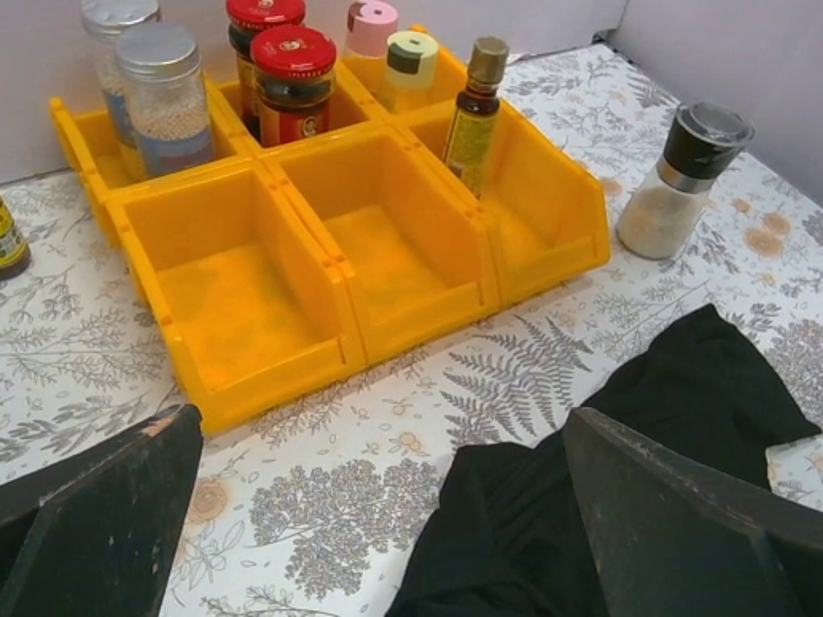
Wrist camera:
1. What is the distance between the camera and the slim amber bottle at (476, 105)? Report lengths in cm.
50.7 centimeters from the camera.
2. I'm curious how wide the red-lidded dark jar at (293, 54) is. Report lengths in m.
0.061 meters or so.
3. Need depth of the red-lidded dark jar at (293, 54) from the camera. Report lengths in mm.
471 millimeters.
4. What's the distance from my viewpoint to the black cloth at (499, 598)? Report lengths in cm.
It's 33.7 centimeters away.
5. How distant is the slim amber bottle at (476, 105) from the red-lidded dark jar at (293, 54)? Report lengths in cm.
Around 15.0 centimeters.
